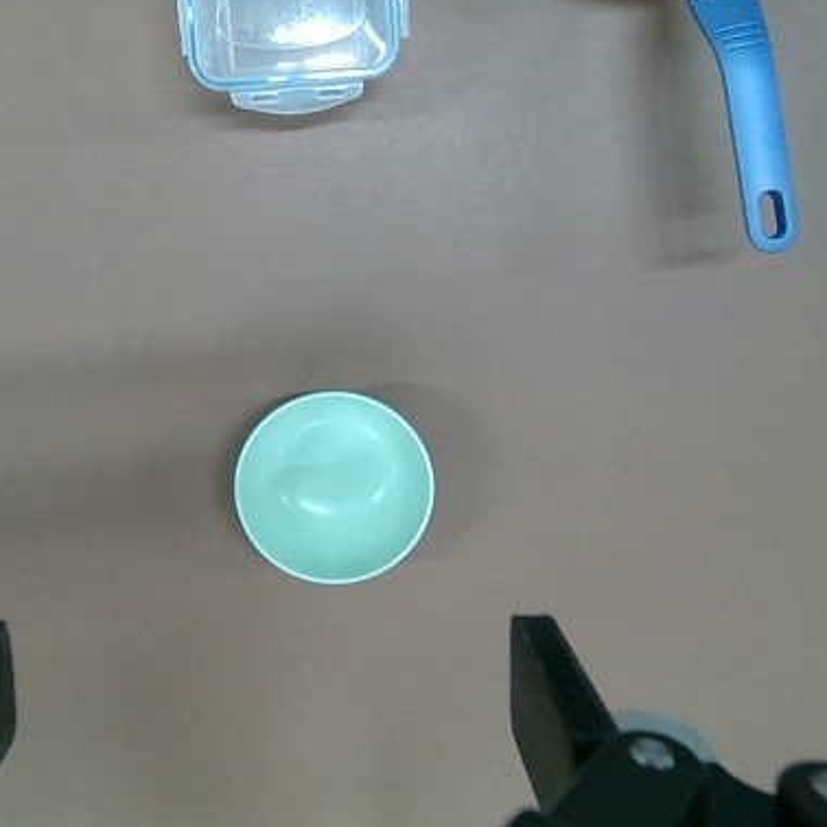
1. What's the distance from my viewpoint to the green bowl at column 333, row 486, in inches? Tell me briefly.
That's 24.2 in.
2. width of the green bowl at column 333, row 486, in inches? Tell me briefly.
5.5 in or so.
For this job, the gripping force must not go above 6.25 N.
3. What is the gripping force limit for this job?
The gripping force limit is 6.25 N.
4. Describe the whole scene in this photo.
A round mint-green bowl sits on a plain grey-brown surface. A clear container with blue edging and a blue handle with a hole in its end are partly visible along the top. Black parts of the gripper show at the left edge and in the lower right.
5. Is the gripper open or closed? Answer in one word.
Open
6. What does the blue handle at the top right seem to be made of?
Smooth plastic
